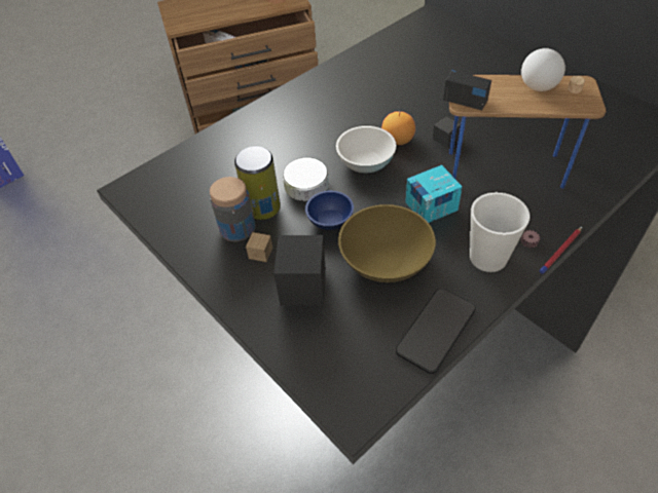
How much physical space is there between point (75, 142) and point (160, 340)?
120.1cm

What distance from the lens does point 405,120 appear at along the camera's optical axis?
112.1cm

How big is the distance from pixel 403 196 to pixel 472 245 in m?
0.19

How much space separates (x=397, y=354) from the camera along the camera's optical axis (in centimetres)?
86.4

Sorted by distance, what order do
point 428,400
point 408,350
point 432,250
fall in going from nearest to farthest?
1. point 408,350
2. point 432,250
3. point 428,400

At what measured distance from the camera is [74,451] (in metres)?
1.73

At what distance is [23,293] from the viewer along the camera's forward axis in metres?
2.11

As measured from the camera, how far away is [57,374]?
1.90 m

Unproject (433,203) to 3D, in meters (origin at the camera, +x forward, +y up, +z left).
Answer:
(0.995, 0.073, -0.179)

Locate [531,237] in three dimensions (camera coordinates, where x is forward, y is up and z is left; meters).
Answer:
(0.989, 0.015, -0.344)

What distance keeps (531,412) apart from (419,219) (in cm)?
104.2

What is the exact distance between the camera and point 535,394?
1773 mm

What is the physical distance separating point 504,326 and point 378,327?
1.16m

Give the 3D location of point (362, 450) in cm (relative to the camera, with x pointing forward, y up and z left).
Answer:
(78.5, -27.5, -4.5)

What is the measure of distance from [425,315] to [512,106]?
1.226ft

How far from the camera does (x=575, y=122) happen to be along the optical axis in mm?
1182

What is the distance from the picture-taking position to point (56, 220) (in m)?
2.34

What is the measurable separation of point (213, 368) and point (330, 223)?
1026mm

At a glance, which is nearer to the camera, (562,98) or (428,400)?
(562,98)

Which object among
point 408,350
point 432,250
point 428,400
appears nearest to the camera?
point 408,350

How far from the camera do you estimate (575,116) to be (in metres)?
0.93

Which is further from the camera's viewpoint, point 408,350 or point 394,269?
point 394,269

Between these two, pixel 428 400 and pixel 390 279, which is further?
pixel 428 400
